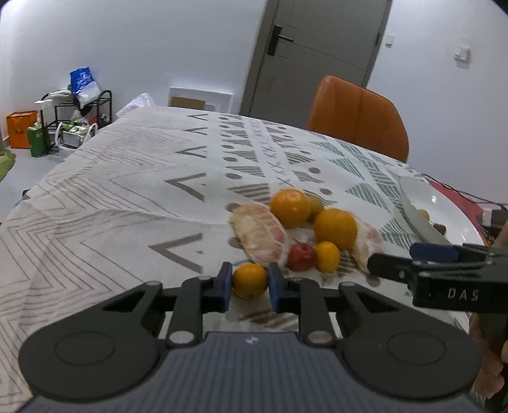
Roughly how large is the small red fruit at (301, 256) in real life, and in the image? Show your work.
Physical size ≈ 2.3 cm
Opposite edges: (301, 243), (301, 271)
Size in pixels = 271 - 243 = 28 px
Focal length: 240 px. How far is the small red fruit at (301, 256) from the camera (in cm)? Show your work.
Distance = focal length * physical size / size in pixels = 240 * 2.3 / 28 = 19.7 cm
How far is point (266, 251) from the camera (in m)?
0.185
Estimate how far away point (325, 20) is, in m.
1.185
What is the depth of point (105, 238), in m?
0.165
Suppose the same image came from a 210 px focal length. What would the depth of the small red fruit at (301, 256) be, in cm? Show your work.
Distance = focal length * physical size / size in pixels = 210 * 2.3 / 28 = 17.2 cm
